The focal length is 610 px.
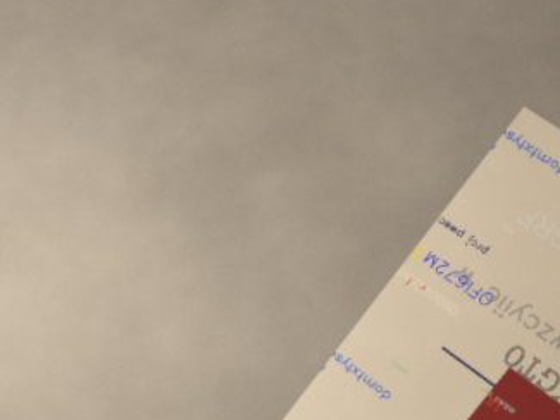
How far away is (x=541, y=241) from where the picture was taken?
0.225m

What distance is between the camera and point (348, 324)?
22.8cm

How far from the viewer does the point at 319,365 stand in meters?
0.227

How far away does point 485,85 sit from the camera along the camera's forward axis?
0.235m

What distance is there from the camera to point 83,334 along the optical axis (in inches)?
9.44

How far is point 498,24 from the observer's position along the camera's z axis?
23.8 centimetres

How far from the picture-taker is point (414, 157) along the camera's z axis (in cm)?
23.4

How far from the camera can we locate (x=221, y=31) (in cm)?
25.0
